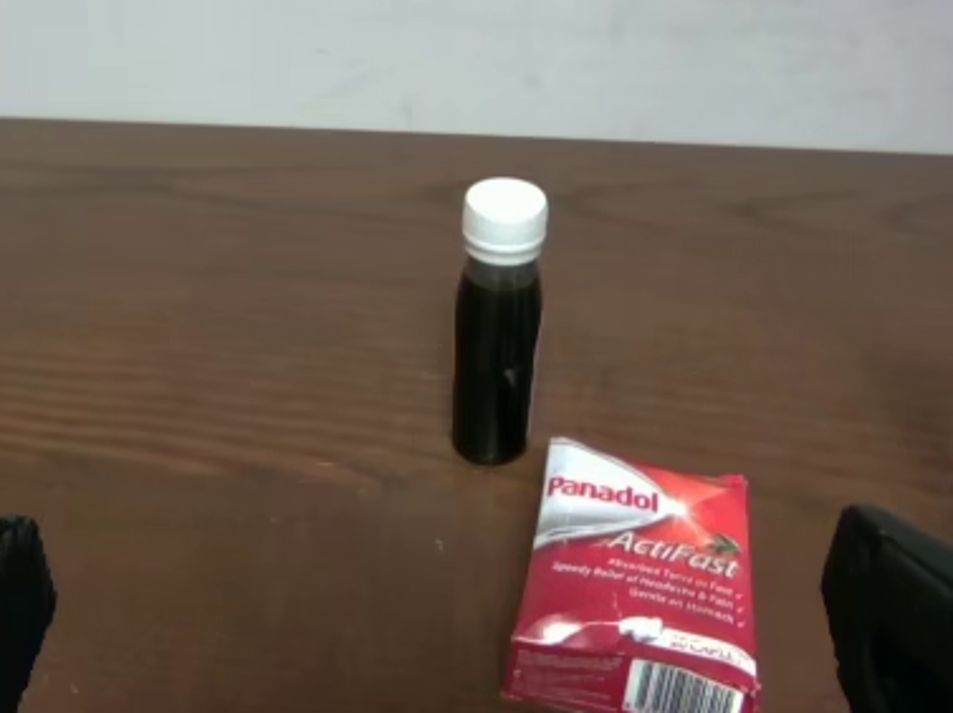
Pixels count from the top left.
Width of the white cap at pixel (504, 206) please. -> 1.1 in or so.
